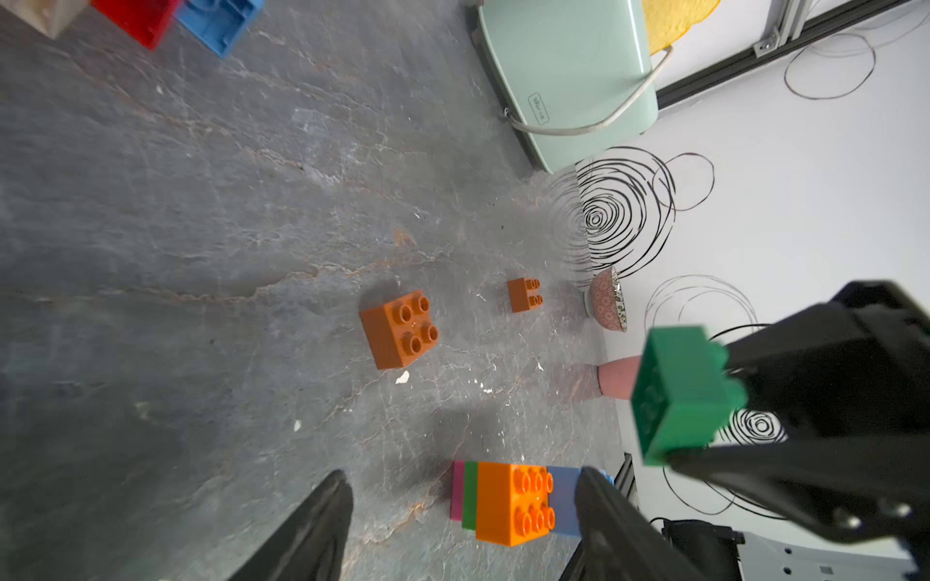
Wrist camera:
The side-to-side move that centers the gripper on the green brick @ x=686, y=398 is 3 in right.
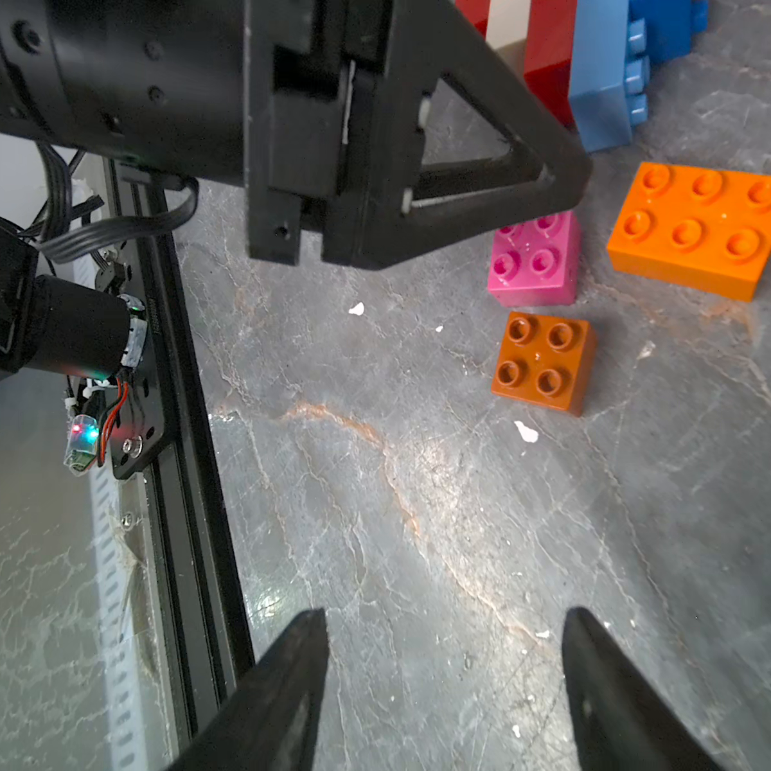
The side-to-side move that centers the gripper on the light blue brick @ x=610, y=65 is 2 in right.
